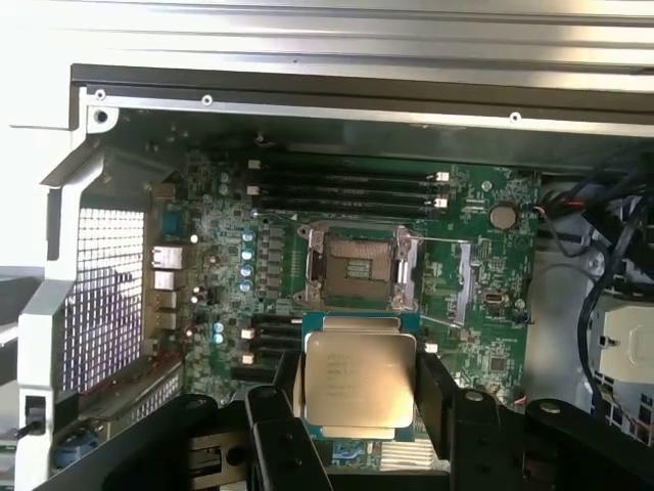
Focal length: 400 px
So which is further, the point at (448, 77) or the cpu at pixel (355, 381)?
Of the two, the point at (448, 77) and the cpu at pixel (355, 381), the farther is the point at (448, 77).
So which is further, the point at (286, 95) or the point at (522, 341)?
Of the two, the point at (286, 95) and the point at (522, 341), the farther is the point at (522, 341).
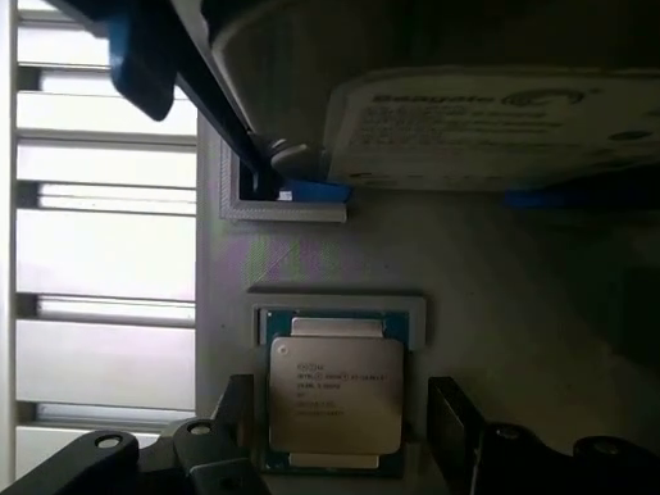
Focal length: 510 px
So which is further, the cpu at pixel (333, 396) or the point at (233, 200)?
Of the two, the cpu at pixel (333, 396) and the point at (233, 200), the farther is the cpu at pixel (333, 396).
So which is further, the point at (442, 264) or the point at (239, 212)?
Of the two, the point at (442, 264) and the point at (239, 212), the farther is the point at (442, 264).
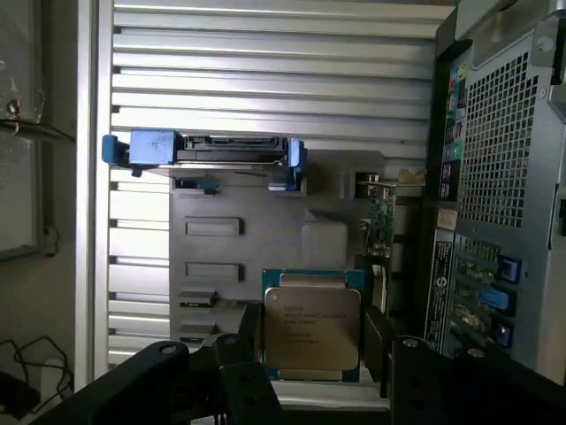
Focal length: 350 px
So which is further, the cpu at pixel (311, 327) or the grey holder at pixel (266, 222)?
Of the two, the cpu at pixel (311, 327) and the grey holder at pixel (266, 222), the farther is the grey holder.
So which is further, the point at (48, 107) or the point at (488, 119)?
Of the two, the point at (48, 107) and the point at (488, 119), the farther is the point at (48, 107).
